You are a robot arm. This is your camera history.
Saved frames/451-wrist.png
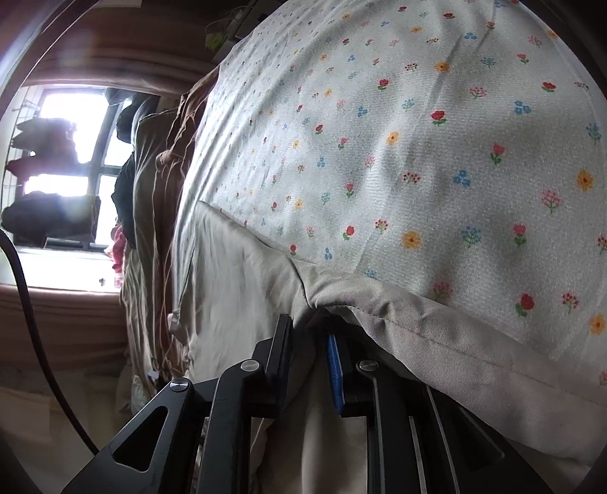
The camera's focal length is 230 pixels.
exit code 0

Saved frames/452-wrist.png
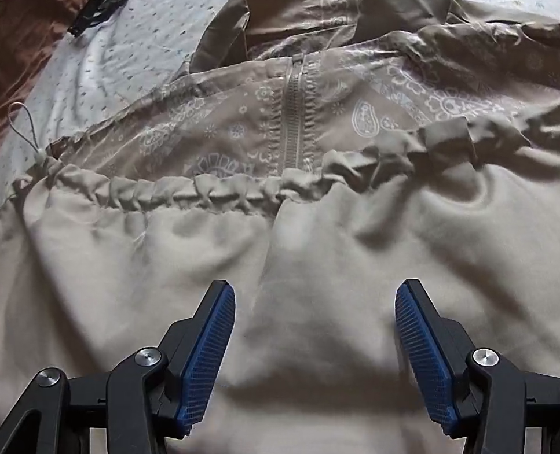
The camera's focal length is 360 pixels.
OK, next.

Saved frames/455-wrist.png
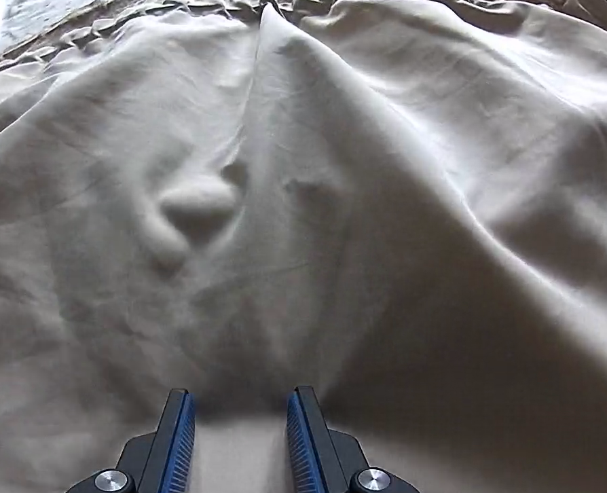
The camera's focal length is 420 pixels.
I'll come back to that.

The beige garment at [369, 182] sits 12.6 cm from the camera.
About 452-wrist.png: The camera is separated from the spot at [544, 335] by 10.0 cm.
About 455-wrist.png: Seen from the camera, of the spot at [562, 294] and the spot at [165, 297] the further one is the spot at [165, 297].
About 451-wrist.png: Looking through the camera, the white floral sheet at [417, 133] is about 8.4 cm away.
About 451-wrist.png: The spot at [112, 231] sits 132.7 cm from the camera.
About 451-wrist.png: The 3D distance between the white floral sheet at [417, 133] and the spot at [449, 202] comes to 3.6 cm.
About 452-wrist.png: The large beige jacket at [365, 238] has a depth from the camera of 15.0 cm.
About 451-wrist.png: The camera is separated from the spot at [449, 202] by 7.6 cm.
